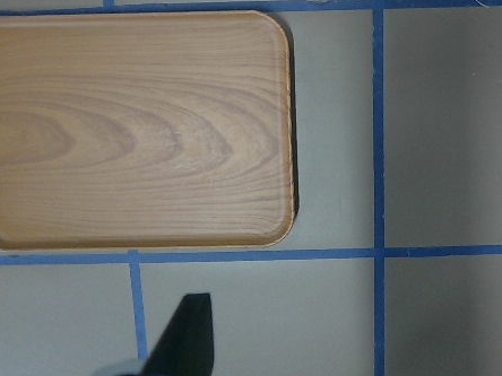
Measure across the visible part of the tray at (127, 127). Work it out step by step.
Real size ≈ 22.5 cm
Edge pixels: (126, 15), (131, 247)
Apparent size = √((131 − 126)² + (247 − 15)²) = 232 px
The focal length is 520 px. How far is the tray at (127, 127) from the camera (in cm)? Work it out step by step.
Depth = focal length × real size / apparent size = 520 × 22.5 / 232 = 50.4 cm
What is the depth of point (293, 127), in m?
0.49
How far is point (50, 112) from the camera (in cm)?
48.9
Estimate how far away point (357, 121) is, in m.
0.49
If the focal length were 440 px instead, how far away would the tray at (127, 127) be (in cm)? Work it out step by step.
Depth = focal length × real size / apparent size = 440 × 22.5 / 232 = 42.7 cm
